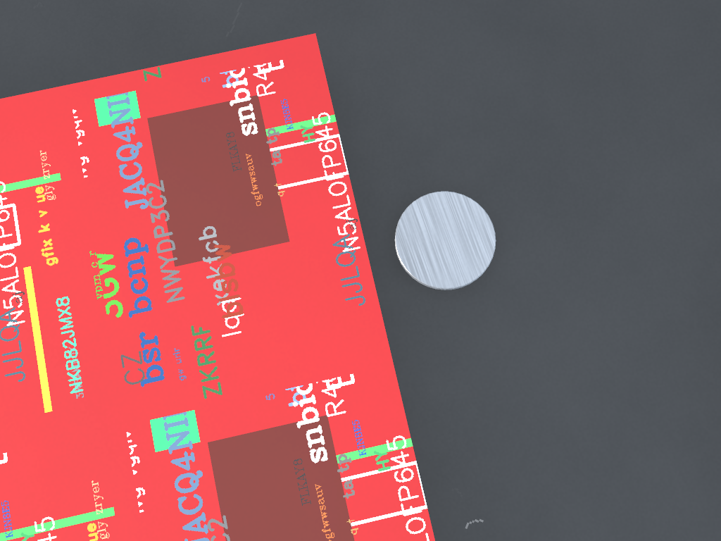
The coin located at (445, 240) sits 22.9 centimeters from the camera.
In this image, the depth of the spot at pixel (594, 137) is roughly 23.7 centimeters.
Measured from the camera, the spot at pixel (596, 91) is 24.0 centimeters away.
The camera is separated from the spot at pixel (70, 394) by 20.4 centimeters.
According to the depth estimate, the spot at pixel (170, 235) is 21.2 centimeters from the camera.
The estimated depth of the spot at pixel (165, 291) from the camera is 20.9 centimeters.
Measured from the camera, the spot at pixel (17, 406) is 20.3 centimeters away.
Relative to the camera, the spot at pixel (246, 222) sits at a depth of 21.3 centimeters.
